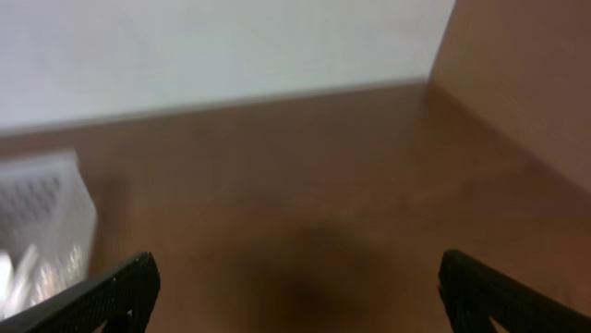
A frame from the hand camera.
Along where the gripper points, the separation between its tips and the white basket @ (35, 194) is 0.239 metres.
The lateral shift required before the jaws line up with the white basket @ (35, 194) is 0.314 metres left.
